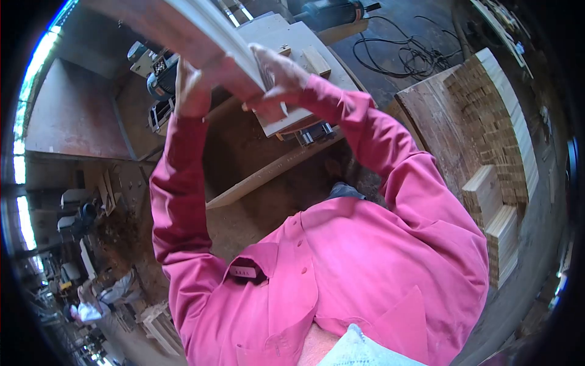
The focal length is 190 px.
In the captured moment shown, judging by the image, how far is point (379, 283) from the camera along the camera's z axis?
0.18 metres

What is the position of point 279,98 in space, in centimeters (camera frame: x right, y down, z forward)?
(-2.5, -15.3, 30.8)

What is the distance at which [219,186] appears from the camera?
5.344 ft

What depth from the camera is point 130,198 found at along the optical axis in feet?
5.62

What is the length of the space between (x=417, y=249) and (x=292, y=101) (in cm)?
30.9

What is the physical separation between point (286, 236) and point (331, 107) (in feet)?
0.93

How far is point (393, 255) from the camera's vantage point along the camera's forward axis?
207 mm

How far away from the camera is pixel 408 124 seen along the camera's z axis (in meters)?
0.80

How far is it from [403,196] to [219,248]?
1755 millimetres

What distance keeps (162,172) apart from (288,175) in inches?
49.75

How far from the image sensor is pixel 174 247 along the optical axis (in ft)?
0.87

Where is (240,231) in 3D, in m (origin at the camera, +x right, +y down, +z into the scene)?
(-0.479, 0.429, 1.625)

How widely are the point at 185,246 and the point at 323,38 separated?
1355 mm

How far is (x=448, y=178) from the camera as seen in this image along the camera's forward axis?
27.37 inches

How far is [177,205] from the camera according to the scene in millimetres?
265

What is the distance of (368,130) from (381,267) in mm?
232

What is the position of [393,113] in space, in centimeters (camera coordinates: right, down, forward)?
(55.8, -39.9, 89.1)

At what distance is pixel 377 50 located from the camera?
1.41m
